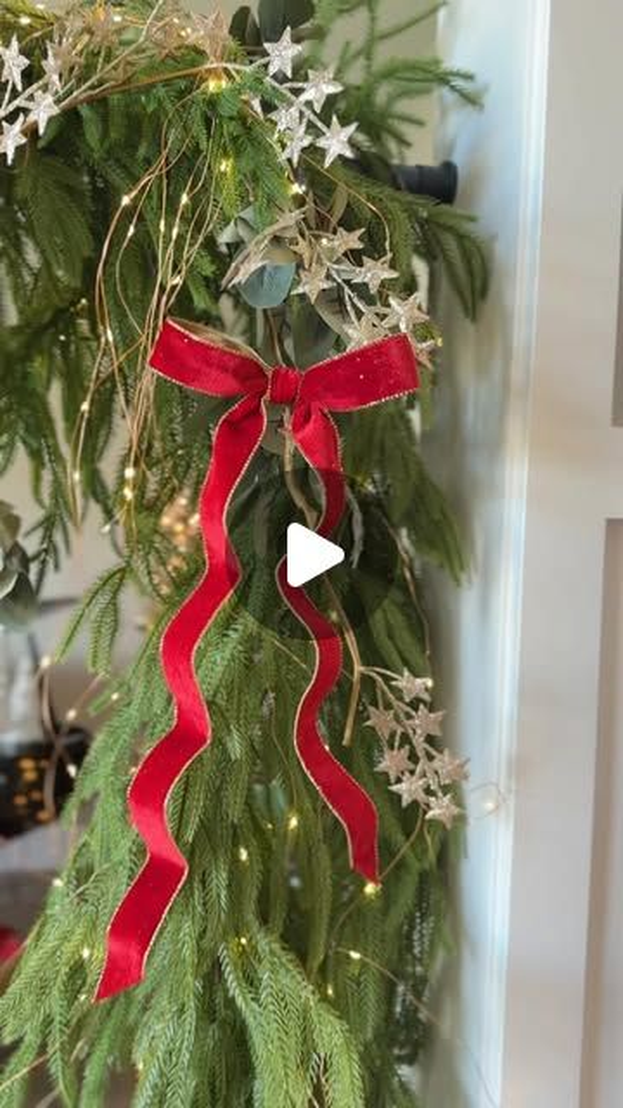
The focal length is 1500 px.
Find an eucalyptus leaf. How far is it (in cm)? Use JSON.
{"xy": [310, 336], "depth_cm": 118.7}
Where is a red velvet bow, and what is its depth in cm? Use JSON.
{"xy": [220, 580], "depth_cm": 107.4}
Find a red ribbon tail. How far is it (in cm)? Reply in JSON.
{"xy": [189, 714], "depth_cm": 106.7}
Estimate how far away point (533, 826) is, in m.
1.272
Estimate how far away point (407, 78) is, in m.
1.343
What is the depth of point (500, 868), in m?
1.286
